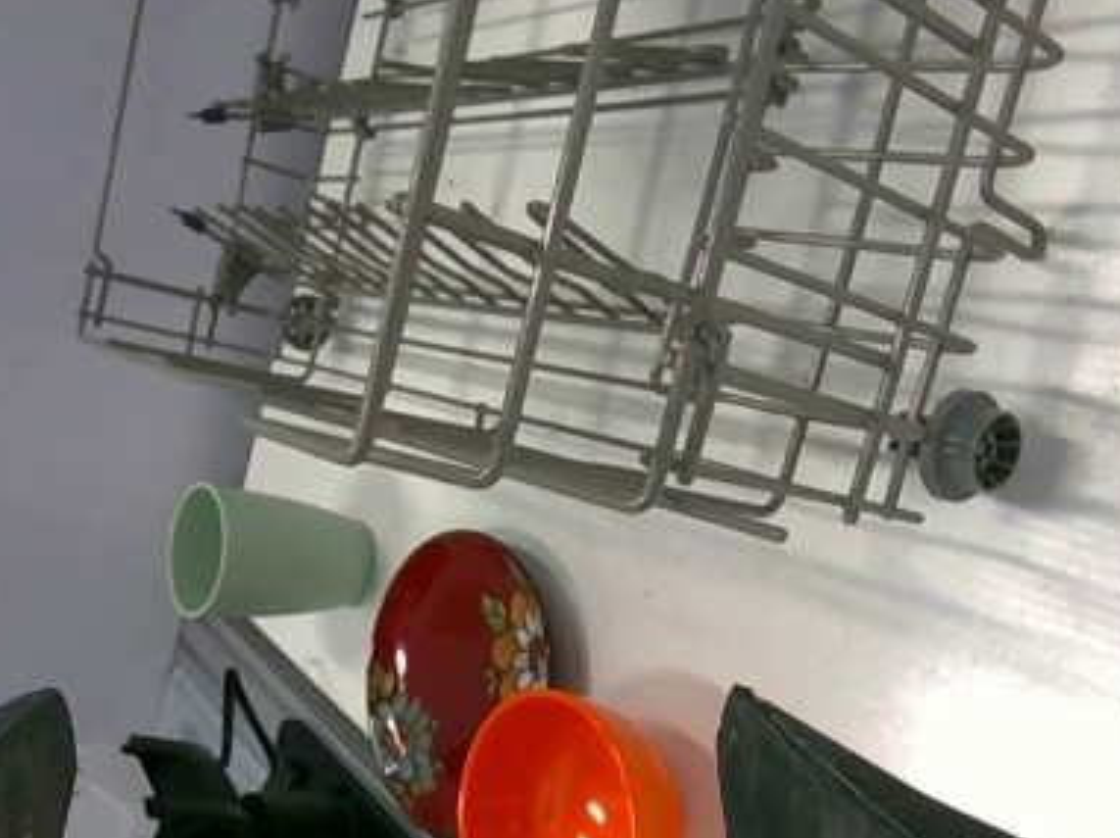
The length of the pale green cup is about 12 cm.
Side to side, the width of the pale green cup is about 7 cm.
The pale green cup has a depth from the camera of 64 cm.
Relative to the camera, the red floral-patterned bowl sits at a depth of 61 cm.
